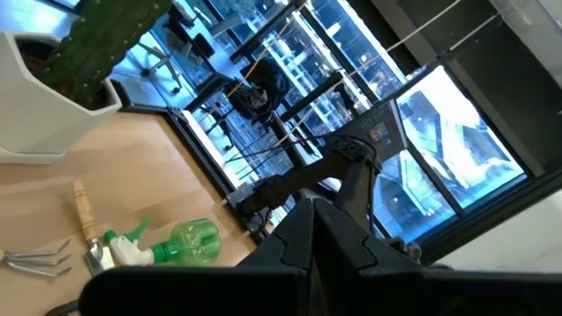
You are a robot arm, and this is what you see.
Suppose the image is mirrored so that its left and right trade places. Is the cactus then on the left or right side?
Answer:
right
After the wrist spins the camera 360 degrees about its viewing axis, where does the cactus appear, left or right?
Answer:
left
